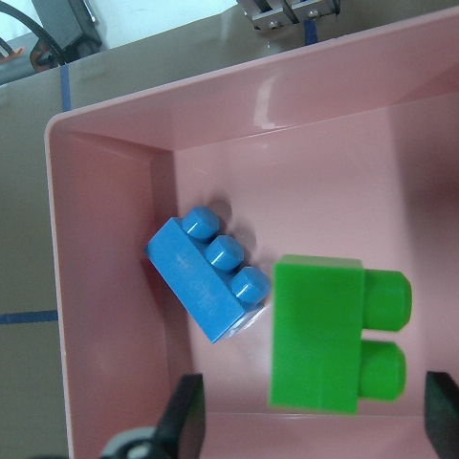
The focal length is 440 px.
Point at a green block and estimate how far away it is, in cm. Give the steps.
Position in the image: (328, 298)
Edges: (333, 410), (344, 260)
Span in pixels = √((344 - 333)² + (410 - 260)²) = 150 px
Actual span ≈ 5.4 cm
Depth = focal length · actual span / span in pixels = 440 · 5.4 / 150 = 15.8 cm
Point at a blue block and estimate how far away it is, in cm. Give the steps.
Position in the image: (196, 263)
Edges: (169, 219), (246, 319)
Span in pixels = √((246 - 169)² + (319 - 219)²) = 126 px
Actual span ≈ 9.7 cm
Depth = focal length · actual span / span in pixels = 440 · 9.7 / 126 = 33.9 cm
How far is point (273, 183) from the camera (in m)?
0.34
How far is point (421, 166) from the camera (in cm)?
30.8
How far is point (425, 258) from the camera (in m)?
0.31
